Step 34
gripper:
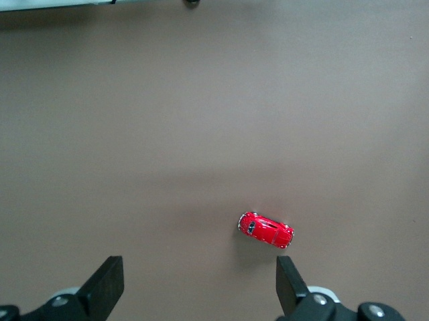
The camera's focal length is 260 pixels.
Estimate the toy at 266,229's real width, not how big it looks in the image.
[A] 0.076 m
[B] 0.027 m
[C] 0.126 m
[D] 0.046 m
D

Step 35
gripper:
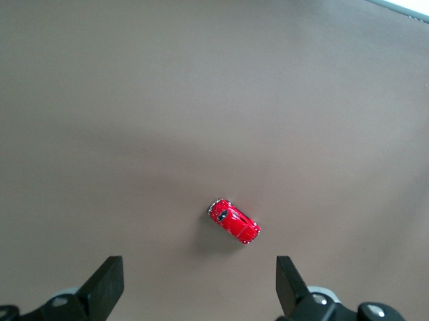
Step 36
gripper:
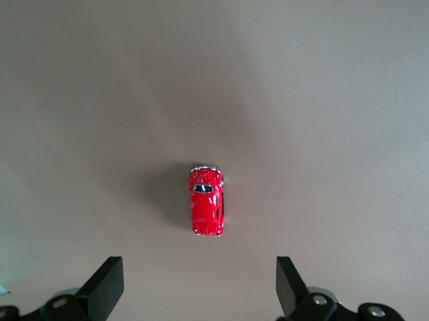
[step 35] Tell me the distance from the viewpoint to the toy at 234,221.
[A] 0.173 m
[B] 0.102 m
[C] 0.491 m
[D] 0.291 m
C

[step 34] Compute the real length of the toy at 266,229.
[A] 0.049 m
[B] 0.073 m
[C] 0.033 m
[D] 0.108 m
D

